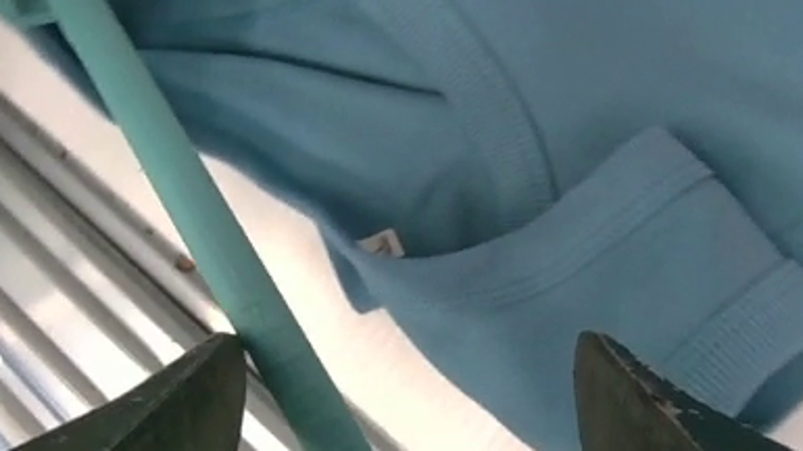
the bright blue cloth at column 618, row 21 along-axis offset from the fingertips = 5 in.
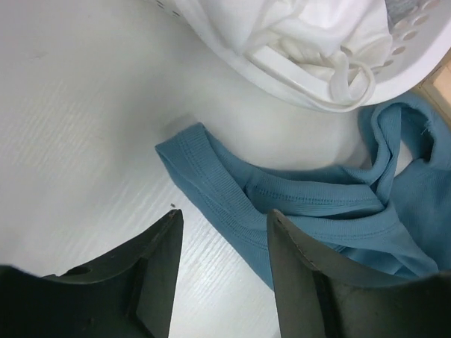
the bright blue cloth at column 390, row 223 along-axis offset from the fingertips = 2 in.
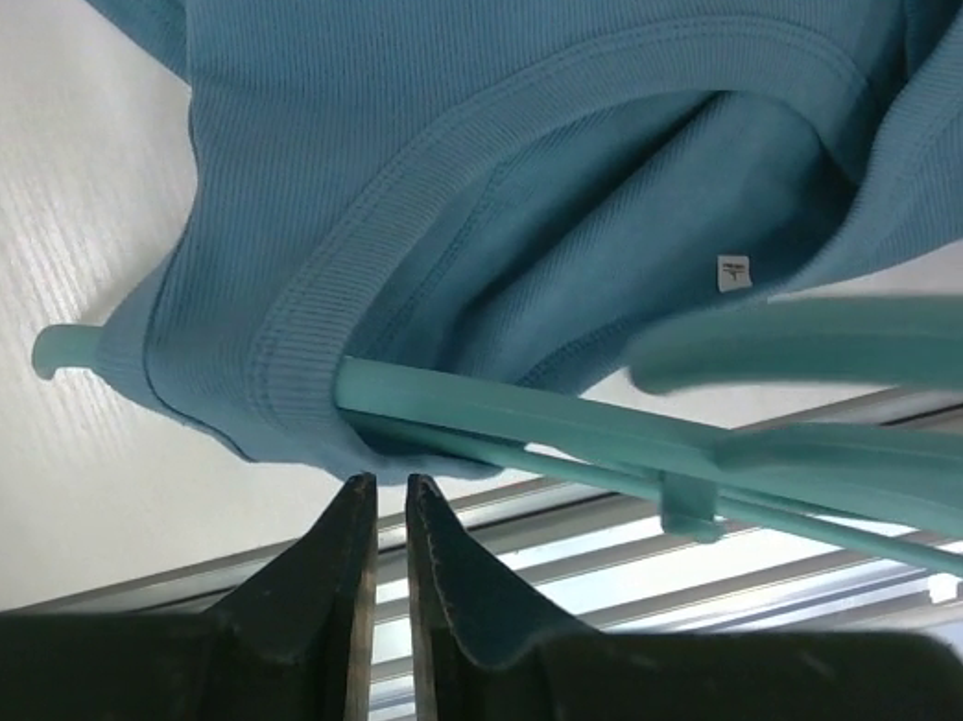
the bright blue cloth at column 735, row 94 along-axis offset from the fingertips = 5 in.
